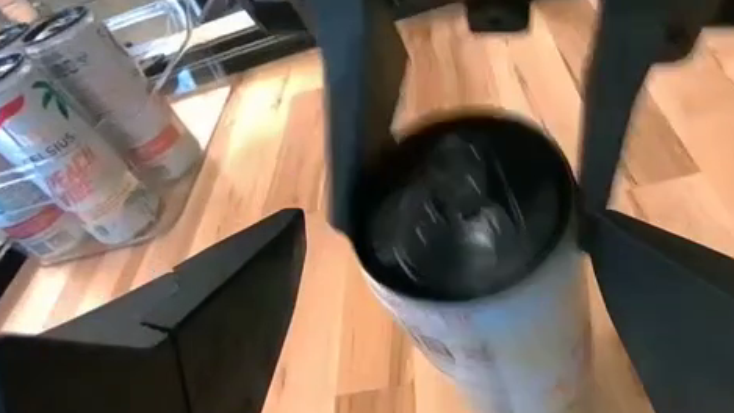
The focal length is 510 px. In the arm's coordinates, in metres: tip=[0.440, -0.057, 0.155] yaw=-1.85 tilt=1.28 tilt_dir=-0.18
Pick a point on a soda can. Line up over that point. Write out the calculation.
Soda can: at (7, 102)
Spot straight below the gripper: (461, 247)
Gap right in the picture ≈ -0.297 m
Gap up in the picture ≈ 0.209 m
Picture right, in the arm's axes = (cos(yaw), sin(yaw)) = (cos(-1.85), sin(-1.85)) = (-0.276, -0.961)
Picture up, in the arm's axes = (-sin(yaw), cos(yaw)) = (0.961, -0.276)
Move = gap right · picture right + gap up · picture up = -0.297 · (-0.276, -0.961) + 0.209 · (0.961, -0.276) = (0.283, 0.228) m
Target = tip + move = (0.440, -0.057) + (0.283, 0.228) = (0.723, 0.171) m
Distance to move = √(0.283² + 0.228²) = 0.363 m
Lined up to begin with (within 0.02 m)? 0.363 ≥ 0.02, so no
